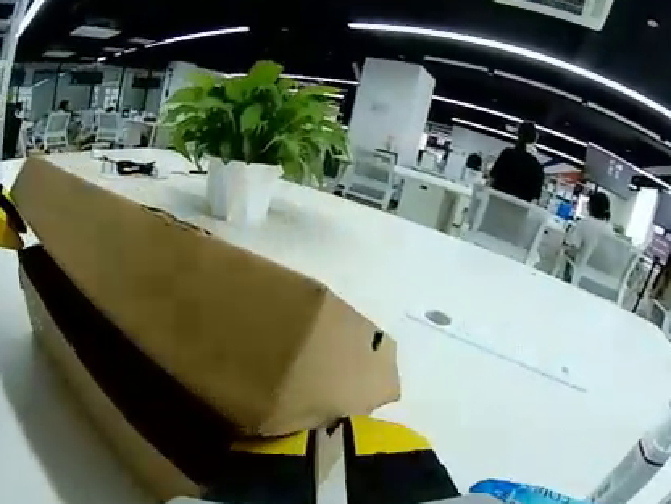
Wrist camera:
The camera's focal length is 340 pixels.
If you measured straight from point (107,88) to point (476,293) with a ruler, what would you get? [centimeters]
704.6 centimeters.

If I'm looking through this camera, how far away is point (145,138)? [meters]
4.872 meters.

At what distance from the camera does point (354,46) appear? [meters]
4.693 meters.

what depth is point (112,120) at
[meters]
4.536 meters.

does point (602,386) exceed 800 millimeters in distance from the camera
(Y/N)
N.

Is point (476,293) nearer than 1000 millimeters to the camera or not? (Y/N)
Y.

